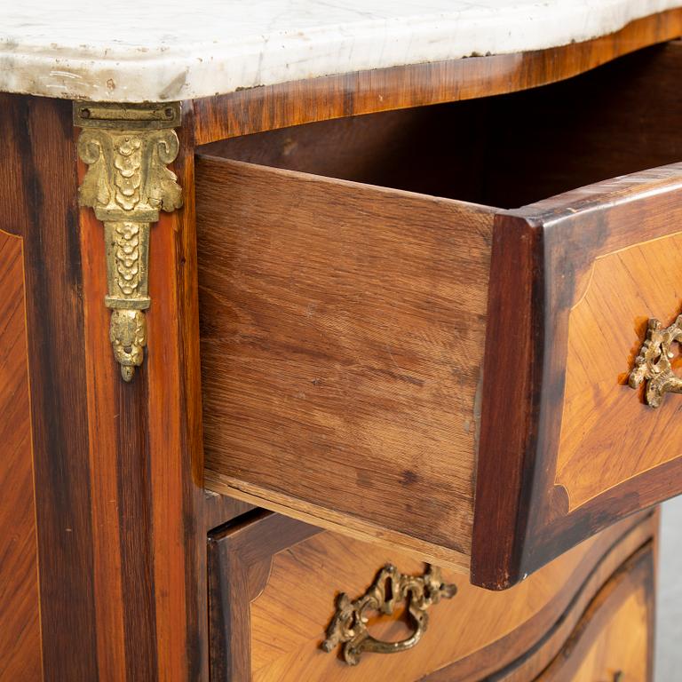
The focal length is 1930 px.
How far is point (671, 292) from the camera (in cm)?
94.4
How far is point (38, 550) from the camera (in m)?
1.053
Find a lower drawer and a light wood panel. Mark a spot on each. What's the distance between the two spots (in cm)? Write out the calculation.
Lower drawer: pixel (461, 628), depth ≈ 122.0 cm
Light wood panel: pixel (343, 349), depth ≈ 92.9 cm
Offset across the image ≈ 19.3 cm
Depth offset = 122.0 - 92.9 = 29.1 cm
Total distance = √(offset across the image² + depth offset²) = √(19.3² + 29.1²) = 34.9 cm
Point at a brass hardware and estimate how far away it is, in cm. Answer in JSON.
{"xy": [127, 203], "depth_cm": 93.6}
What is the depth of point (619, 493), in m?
0.954
